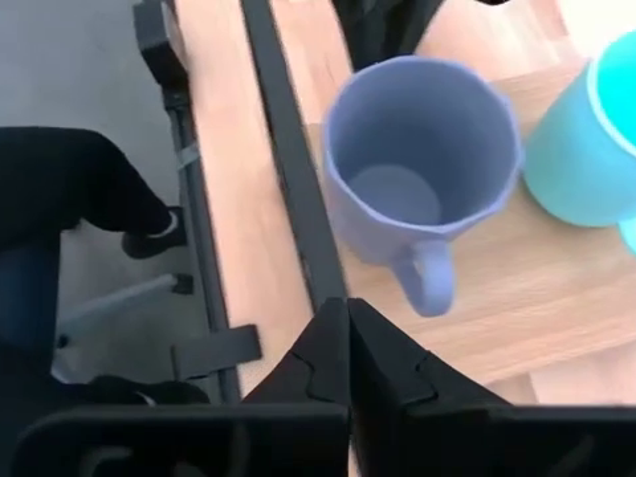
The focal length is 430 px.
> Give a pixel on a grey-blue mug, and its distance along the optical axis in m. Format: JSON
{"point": [416, 172], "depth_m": 0.27}
